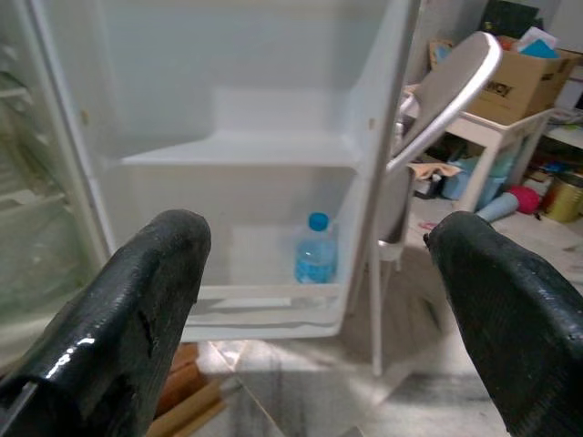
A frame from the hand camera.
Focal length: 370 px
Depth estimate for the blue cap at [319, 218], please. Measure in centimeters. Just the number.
54.1

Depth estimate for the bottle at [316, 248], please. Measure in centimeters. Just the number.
55.8

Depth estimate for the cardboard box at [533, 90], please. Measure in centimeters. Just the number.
127.5

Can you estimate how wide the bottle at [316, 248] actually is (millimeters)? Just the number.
63

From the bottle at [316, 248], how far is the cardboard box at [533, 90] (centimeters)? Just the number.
119.9

